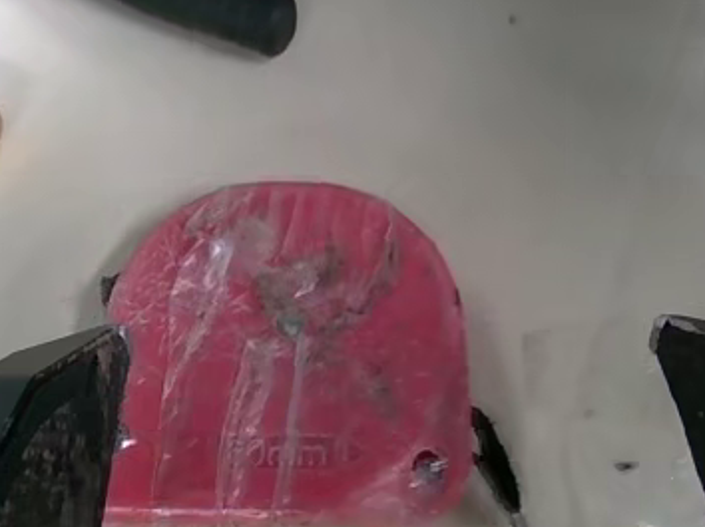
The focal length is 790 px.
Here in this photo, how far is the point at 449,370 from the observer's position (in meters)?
0.117

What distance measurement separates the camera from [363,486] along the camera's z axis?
11.0 cm

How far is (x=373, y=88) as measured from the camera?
15.9cm

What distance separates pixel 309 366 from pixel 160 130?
0.063m

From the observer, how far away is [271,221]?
0.130m

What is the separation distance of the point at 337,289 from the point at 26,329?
0.183 ft

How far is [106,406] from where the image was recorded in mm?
98

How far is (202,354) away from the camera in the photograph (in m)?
0.118

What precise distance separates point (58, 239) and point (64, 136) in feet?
0.075

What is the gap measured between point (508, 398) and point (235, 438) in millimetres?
46

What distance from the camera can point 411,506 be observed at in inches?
4.36

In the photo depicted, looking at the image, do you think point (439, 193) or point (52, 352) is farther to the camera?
point (439, 193)

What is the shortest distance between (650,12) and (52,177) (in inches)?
5.03

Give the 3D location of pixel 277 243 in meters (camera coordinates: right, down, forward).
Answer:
(-0.012, -0.003, 0.128)

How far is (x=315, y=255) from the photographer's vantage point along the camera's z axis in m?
0.127

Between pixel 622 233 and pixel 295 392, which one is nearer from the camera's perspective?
pixel 295 392

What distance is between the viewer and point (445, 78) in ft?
0.525

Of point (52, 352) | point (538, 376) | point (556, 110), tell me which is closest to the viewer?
point (52, 352)

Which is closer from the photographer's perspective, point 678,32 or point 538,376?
point 538,376

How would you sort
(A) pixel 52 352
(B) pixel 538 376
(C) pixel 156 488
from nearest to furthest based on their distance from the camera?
(A) pixel 52 352 < (C) pixel 156 488 < (B) pixel 538 376

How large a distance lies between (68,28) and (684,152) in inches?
5.01

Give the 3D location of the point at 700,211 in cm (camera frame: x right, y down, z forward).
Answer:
(6.5, -1.0, 14.8)

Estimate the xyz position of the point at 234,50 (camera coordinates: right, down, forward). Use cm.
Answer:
(-2.4, -4.4, 16.2)
